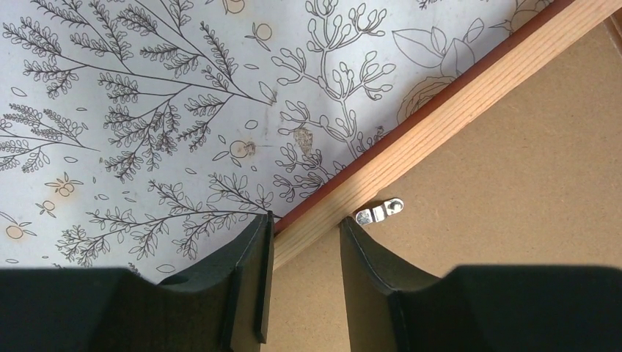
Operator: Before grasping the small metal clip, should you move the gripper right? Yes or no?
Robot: yes
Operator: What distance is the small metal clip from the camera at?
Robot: around 15 cm
